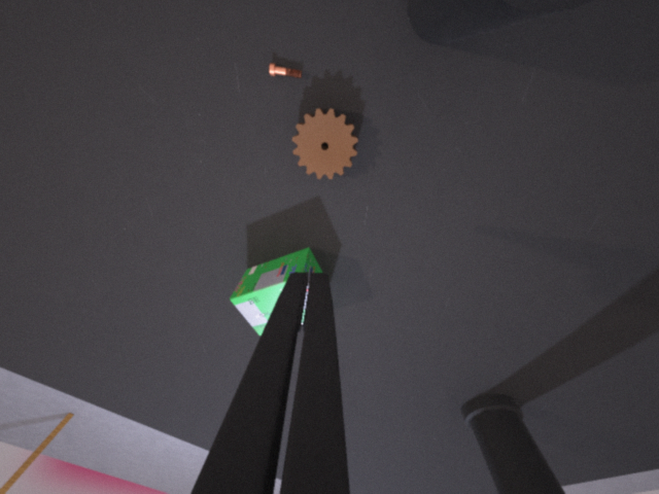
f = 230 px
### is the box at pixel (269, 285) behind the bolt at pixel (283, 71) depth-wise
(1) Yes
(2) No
(1) Yes

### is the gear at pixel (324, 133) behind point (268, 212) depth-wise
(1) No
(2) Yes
(1) No

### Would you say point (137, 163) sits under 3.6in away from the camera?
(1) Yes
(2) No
(2) No

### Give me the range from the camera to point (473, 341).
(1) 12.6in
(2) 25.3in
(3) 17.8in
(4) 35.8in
(1) 12.6in

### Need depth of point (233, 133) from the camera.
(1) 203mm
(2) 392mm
(1) 203mm

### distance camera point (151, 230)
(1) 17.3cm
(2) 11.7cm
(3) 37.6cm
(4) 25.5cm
(4) 25.5cm

